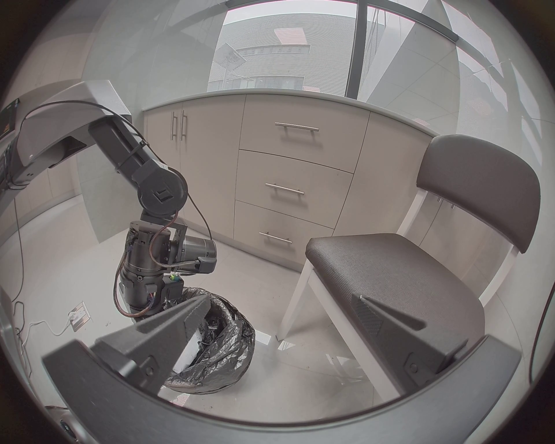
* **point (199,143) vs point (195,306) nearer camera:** point (195,306)
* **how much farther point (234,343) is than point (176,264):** 7.0 cm
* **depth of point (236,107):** 48.7 cm
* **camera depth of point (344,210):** 53.2 cm
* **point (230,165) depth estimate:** 60.1 cm
